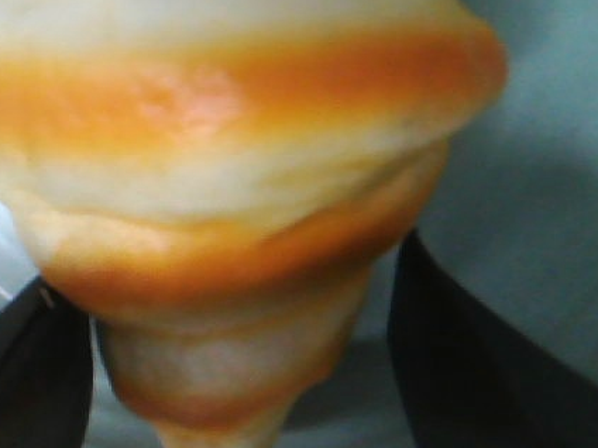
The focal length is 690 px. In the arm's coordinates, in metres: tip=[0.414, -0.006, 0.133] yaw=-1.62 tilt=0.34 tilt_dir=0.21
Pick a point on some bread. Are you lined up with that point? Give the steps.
Bread: pixel (213, 59)
Going straight down, the gripper lands at: (240, 317)
Error right in the image ≈ 0.001 m
Error up in the image ≈ 0.041 m
Image right, in the arm's axes = (cos(yaw), sin(yaw)) = (cos(-1.62), sin(-1.62)) = (-0.049, -0.999)
Image up, in the arm's axes = (-sin(yaw), cos(yaw)) = (0.999, -0.049)
Move = error right · image right + error up · image up = 0.001 · (-0.049, -0.999) + 0.041 · (0.999, -0.049) = (0.041, -0.003) m
Goal = tip + move = (0.414, -0.006) + (0.041, -0.003) = (0.455, -0.009) m
Length of the move = √(0.041² + (-0.003)²) = 0.041 m
Lined up (within 0.02 m)? 0.041 ≥ 0.02, so no
